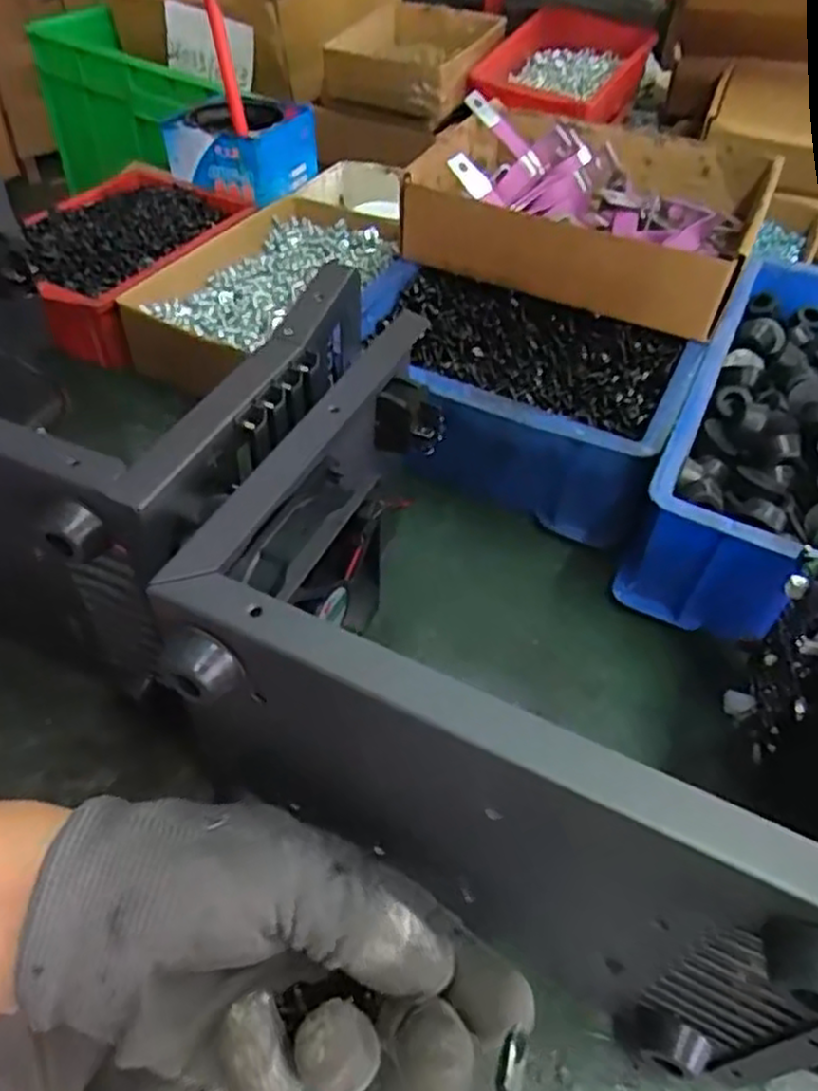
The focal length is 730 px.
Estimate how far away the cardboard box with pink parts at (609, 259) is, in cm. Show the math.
Opposite edges: (416, 159), (749, 255)
Physical size ≈ 24.3 cm
Size in pixels = √((749 - 416)² + (255 - 159)²) = 347 px
Depth = focal length × physical size / size in pixels = 730 × 24.3 / 347 = 51.1 cm
